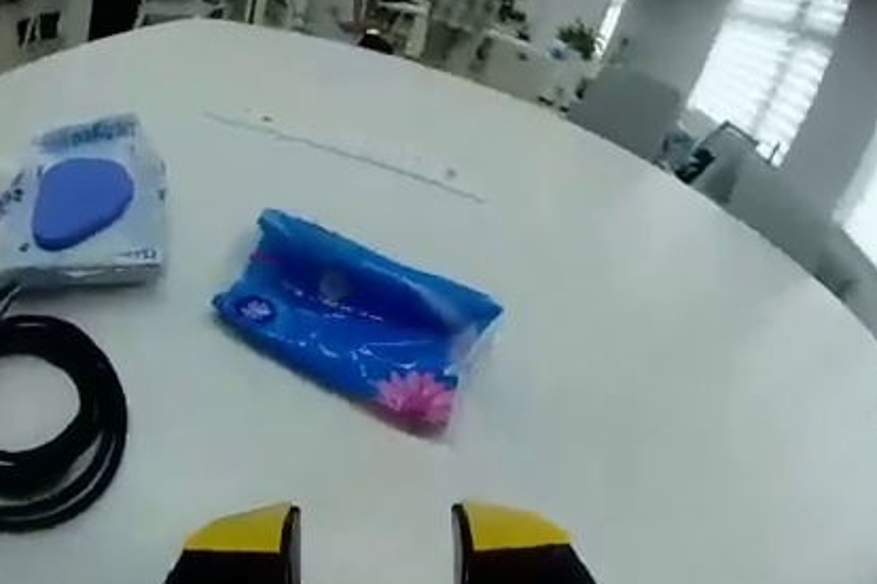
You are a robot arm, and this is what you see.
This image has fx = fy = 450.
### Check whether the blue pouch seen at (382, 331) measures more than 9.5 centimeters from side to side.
No

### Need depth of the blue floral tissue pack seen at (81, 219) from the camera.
24 centimeters

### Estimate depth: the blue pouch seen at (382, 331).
23 centimeters

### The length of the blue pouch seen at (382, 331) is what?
12 centimeters

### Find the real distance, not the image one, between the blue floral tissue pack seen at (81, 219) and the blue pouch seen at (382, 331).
20 centimeters

